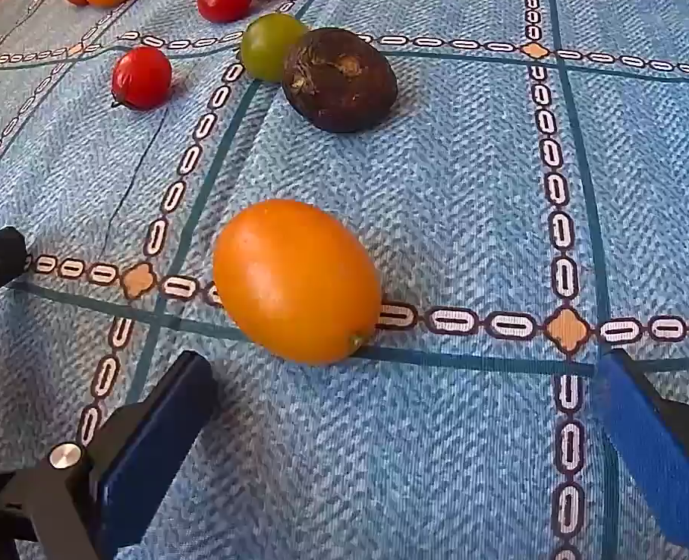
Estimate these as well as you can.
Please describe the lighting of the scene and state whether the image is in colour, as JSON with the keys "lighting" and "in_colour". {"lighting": "bright", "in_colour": true}
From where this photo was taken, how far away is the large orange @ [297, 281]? 101 mm or so.
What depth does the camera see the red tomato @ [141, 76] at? Maybe 170 mm.
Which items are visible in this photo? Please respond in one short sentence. An orange oval fruit, a dark brown rounded item, a green round fruit, small red round fruits and parts of a gripper are visible on a blue patterned cloth.
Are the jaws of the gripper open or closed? They are open.
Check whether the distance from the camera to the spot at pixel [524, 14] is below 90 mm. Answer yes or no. No
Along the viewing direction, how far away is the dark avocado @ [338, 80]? Maybe 146 mm.
